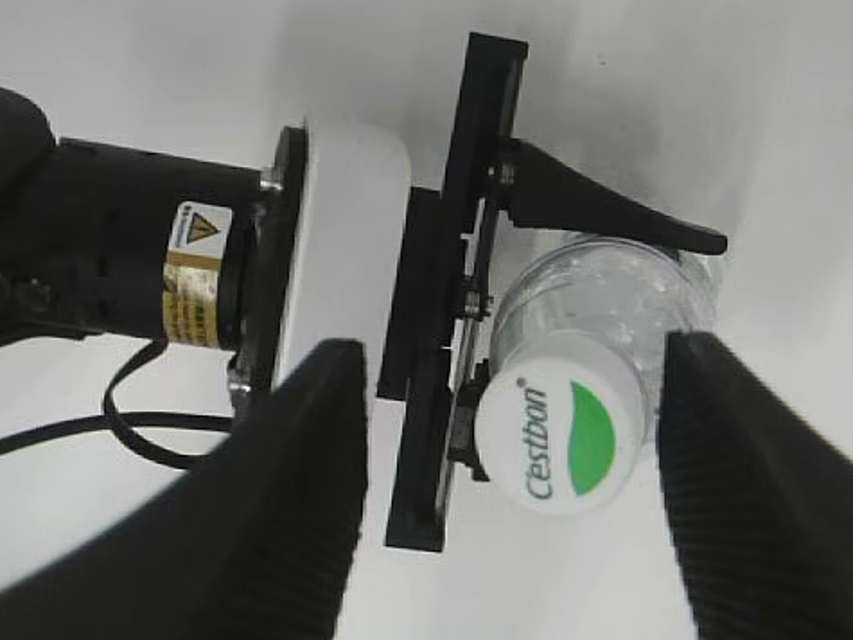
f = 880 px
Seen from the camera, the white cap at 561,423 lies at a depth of 157 millimetres.
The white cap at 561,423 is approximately 29 millimetres in width.
